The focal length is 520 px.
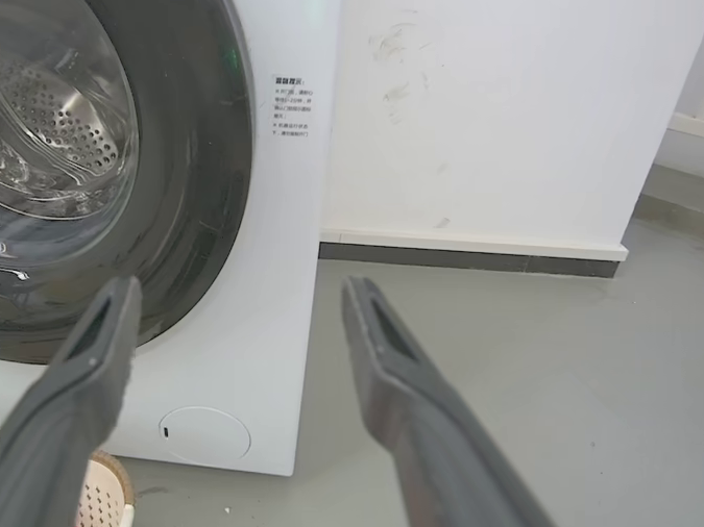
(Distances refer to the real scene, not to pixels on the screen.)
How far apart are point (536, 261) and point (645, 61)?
1.394ft

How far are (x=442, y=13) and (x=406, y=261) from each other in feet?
1.66

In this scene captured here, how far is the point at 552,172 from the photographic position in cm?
113.3

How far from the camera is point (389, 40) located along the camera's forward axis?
3.194 feet

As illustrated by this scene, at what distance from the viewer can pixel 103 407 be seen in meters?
0.08

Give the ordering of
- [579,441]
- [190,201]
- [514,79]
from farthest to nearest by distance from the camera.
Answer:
1. [514,79]
2. [579,441]
3. [190,201]

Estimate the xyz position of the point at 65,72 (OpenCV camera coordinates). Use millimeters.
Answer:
(-260, -178, 430)

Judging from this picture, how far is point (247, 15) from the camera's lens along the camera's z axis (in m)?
0.38

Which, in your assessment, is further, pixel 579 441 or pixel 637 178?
pixel 637 178

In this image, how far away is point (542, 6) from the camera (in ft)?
3.17

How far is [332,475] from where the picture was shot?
722mm

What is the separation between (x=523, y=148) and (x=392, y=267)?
1.146ft

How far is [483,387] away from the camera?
91.7cm

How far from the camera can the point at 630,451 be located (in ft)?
2.79

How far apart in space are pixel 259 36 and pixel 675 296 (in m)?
1.15

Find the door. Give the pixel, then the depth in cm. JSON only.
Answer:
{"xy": [193, 153], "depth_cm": 37.9}

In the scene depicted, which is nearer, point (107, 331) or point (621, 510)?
point (107, 331)

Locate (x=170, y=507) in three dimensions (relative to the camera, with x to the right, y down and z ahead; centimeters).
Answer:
(-23.1, 31.7, 63.3)
